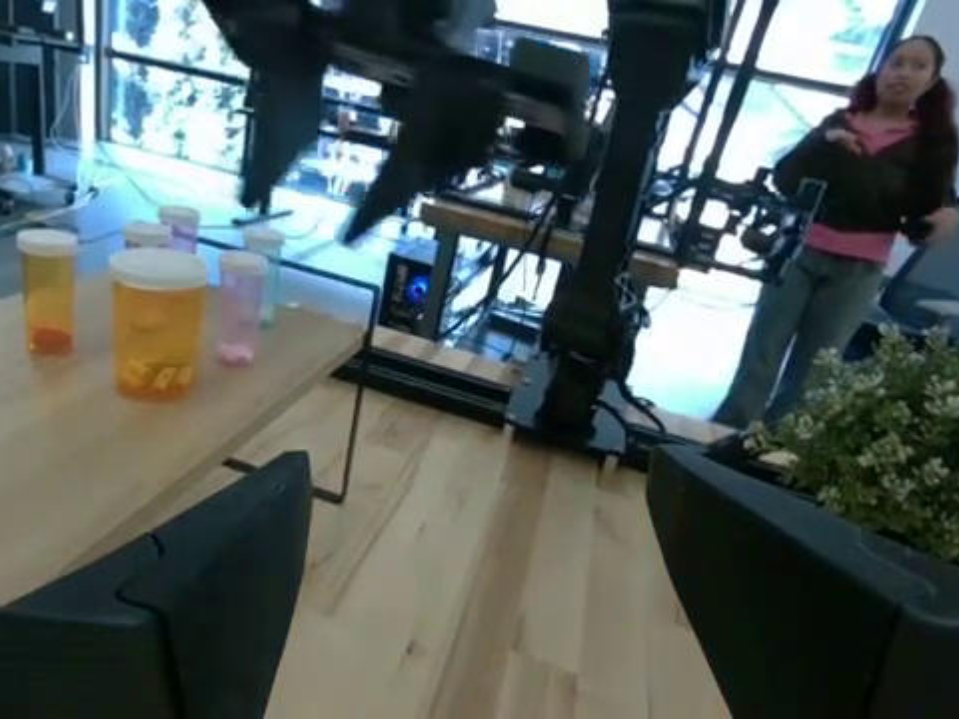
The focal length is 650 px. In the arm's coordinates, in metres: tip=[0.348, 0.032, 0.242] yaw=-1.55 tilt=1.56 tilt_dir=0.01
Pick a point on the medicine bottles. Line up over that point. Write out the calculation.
Medicine bottles: at (158, 318)
Where the gripper would land: below the image
Error right in the image ≈ -0.122 m
Error up in the image ≈ 0.193 m
Image right, in the arm's axes = (cos(yaw), sin(yaw)) = (cos(-1.55), sin(-1.55)) = (0.021, -1.000)
Image up, in the arm's axes = (-sin(yaw), cos(yaw)) = (1.000, 0.021)
Move = error right * image right + error up * image up = -0.122 * (0.021, -1.000) + 0.193 * (1.000, 0.021) = (0.190, 0.126) m
Target = tip + move = (0.348, 0.032) + (0.190, 0.126) = (0.538, 0.158) m
Length of the move = sqrt(0.190^2 + 0.126^2) = 0.228 m
Already lined up (within 0.02 m)? 0.228 >= 0.02, so no
